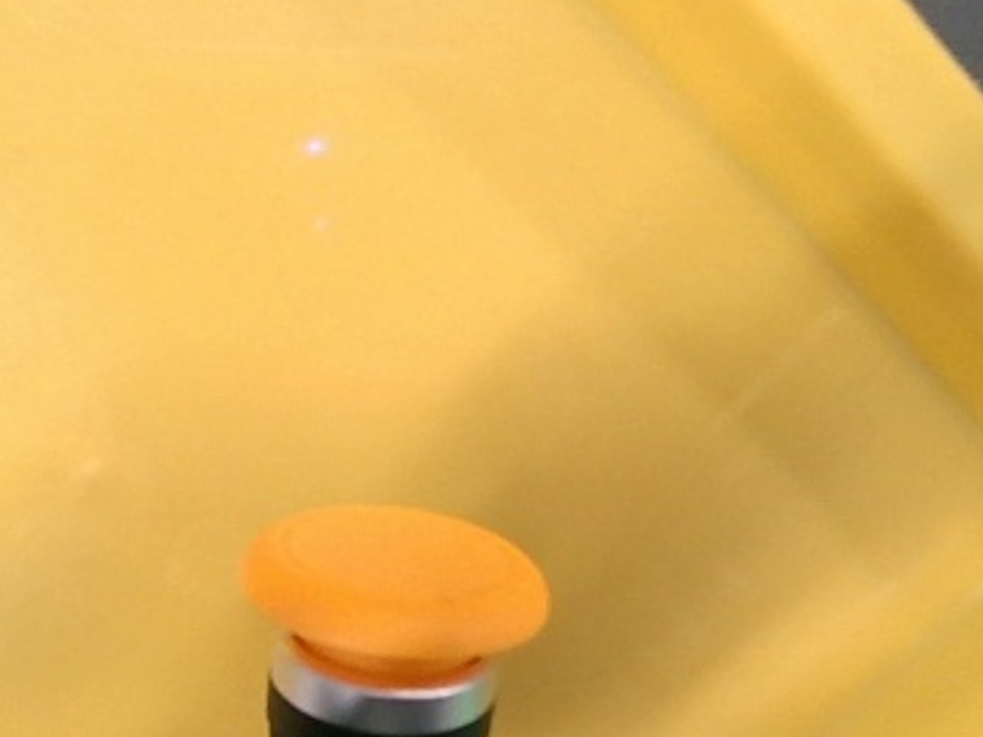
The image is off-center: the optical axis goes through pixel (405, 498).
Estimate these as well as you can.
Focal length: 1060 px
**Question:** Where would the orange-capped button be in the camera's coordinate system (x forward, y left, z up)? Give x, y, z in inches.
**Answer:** (4.9, 0.0, -0.5)

